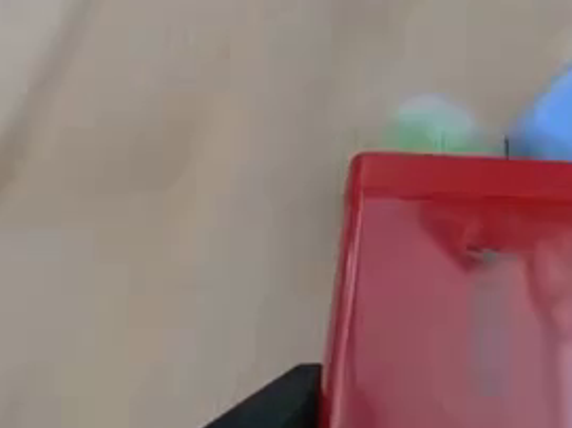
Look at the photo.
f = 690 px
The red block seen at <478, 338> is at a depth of 8.8 cm.
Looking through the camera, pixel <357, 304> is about 9.2 cm away.
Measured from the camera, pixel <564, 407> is 8.0 cm away.
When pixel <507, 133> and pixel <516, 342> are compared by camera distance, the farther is pixel <507, 133>.
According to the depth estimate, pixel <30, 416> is 17.4 cm from the camera.
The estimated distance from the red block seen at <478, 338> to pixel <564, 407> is 1.4 cm.
